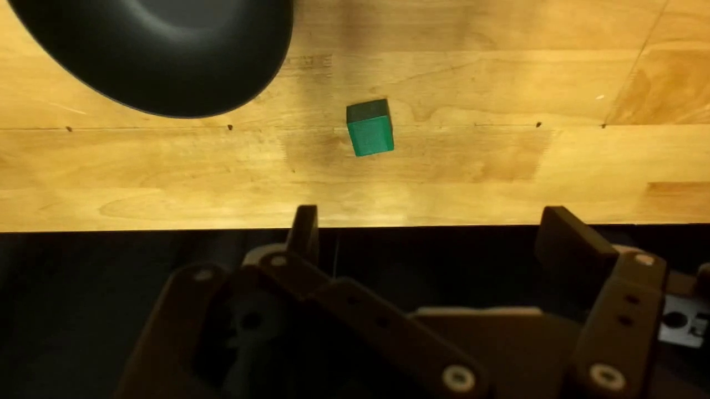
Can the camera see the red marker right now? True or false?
false
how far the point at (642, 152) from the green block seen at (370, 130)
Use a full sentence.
The distance from the point at (642, 152) to the green block seen at (370, 130) is 11.8 in.
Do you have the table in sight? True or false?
true
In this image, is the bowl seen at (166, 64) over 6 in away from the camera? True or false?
true
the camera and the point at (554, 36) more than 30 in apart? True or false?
false
